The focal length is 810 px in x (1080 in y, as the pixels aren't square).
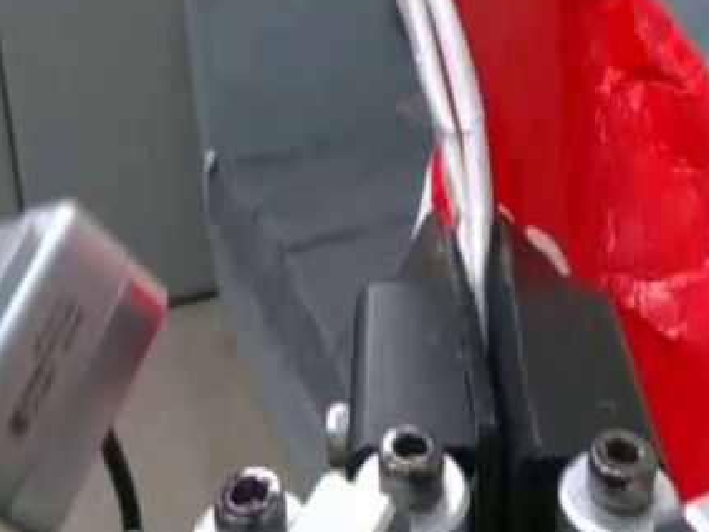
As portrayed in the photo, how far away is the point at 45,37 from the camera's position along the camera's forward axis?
1.63 metres

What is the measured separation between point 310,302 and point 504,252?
628 millimetres

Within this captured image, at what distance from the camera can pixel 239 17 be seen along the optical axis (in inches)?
62.16

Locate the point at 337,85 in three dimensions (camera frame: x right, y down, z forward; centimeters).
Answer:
(-3.6, -27.3, 162.2)

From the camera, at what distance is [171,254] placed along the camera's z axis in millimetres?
1760

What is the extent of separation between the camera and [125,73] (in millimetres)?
1676

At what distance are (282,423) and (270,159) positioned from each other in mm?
395

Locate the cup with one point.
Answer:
(595, 121)

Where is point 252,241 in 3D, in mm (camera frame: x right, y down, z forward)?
(-129, -24, 1027)

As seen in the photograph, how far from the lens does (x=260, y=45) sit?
1591 millimetres

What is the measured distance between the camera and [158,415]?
52.76 inches

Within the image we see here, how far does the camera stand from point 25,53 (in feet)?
5.34

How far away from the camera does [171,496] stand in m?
1.12
